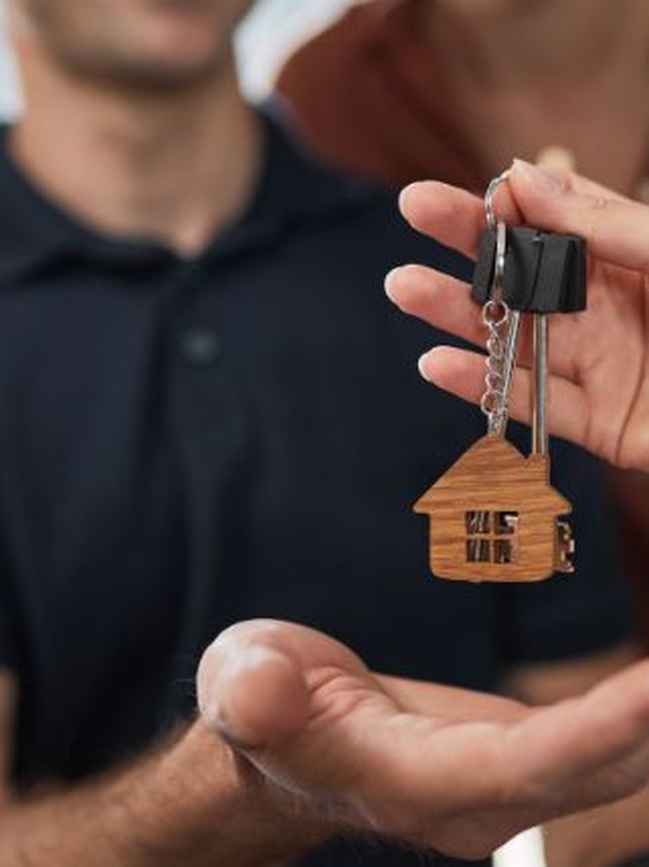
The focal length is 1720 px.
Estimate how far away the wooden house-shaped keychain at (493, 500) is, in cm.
48.2
